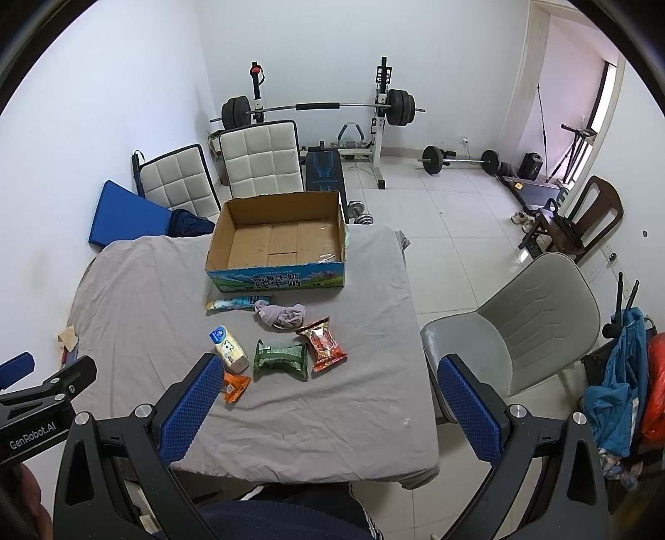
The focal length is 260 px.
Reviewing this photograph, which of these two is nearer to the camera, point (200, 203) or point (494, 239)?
point (200, 203)

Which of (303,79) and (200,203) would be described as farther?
(303,79)

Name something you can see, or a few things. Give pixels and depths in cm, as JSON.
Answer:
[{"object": "barbell rack", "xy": [324, 106], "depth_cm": 155.0}, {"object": "green packet", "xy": [282, 358], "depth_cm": 52.4}, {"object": "long light-blue packet", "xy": [238, 302], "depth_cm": 59.4}, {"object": "orange packet", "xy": [236, 385], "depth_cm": 48.7}, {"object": "bunched mauve cloth", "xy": [281, 315], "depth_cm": 57.9}, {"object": "grey cloth", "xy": [158, 291], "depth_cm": 61.3}]

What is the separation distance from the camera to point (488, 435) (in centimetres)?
6.9

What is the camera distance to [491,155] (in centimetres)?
206.6

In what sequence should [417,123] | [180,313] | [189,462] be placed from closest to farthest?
[189,462] → [180,313] → [417,123]

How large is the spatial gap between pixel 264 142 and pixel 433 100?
170.9 centimetres

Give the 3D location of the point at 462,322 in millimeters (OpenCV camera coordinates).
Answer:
(465, 150, 814)

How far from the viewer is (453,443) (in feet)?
2.91

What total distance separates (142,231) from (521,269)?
90.64 inches

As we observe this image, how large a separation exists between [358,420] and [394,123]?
6.311ft

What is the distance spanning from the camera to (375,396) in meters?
0.48

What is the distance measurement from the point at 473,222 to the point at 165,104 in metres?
2.29

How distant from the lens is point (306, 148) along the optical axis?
80.56 inches

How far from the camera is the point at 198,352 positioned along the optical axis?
1.720 ft

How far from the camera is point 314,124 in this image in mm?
1913

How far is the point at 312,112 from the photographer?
1815 millimetres

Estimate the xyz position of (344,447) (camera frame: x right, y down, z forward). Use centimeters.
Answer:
(2.9, 33.7, 43.4)
